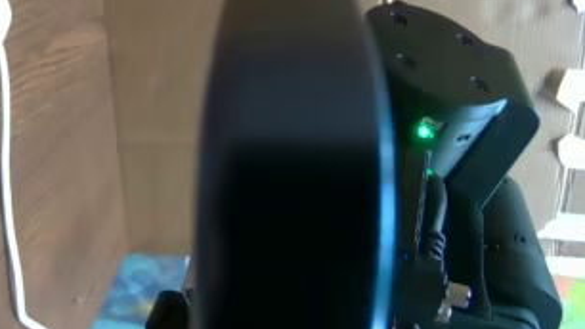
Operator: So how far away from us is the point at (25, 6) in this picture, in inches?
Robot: It's about 25.4 inches away.
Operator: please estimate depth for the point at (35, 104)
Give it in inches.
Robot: 26.8 inches from the camera.
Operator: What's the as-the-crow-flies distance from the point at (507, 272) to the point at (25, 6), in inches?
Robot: 22.7 inches
